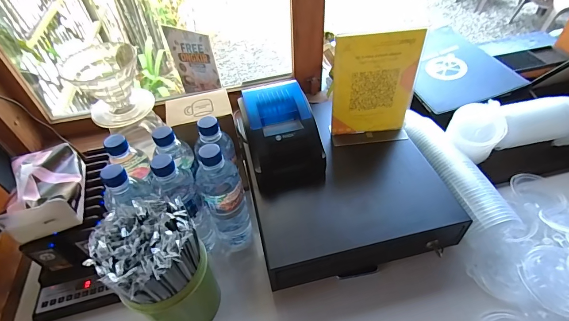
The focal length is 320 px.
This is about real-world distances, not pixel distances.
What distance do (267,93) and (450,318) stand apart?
1.585ft

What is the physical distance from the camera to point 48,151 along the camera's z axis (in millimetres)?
524

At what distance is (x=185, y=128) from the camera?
54.7cm

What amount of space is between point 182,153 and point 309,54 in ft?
1.32

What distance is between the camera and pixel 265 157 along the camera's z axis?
0.55 meters

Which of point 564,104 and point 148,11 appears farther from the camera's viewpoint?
point 148,11

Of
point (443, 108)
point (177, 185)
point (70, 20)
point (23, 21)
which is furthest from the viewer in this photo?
point (70, 20)

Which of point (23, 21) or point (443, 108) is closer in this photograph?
point (443, 108)

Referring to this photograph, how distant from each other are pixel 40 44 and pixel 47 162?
1.90 metres

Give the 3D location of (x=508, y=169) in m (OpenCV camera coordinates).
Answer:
(0.517, 0.020, 0.741)

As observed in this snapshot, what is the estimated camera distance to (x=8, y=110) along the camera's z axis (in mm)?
647

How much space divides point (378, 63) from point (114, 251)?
48.3cm

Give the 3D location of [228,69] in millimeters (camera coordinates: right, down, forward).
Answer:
(-497, -798, 2832)

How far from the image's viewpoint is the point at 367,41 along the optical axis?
0.52 metres

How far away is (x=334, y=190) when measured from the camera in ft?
1.91

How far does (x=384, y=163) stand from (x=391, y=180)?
0.164 ft

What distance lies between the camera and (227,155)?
535 millimetres

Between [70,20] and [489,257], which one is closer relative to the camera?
[489,257]

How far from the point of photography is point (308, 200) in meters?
0.57

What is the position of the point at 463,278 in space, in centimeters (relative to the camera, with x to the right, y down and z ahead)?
(30.1, 19.7, 53.8)

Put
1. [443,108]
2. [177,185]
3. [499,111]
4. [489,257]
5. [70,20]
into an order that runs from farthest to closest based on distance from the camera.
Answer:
[70,20] > [443,108] > [499,111] > [489,257] > [177,185]

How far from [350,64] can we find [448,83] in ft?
1.23

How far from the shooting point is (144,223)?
403mm
